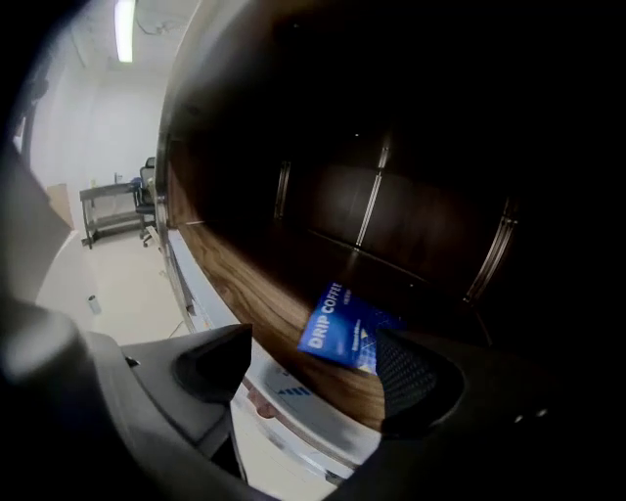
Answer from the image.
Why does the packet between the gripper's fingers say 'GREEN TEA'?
It actually says 'DRIP COFFEE'.
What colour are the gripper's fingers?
Black.
How far away does the wooden shelf at pixel x=249, y=285 sit from the point where this was shot (inches)?
About 7.3 in.
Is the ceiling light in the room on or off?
The ceiling light is on.
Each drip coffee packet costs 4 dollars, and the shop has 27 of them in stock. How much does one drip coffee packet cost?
One drip coffee packet costs 4 dollars.
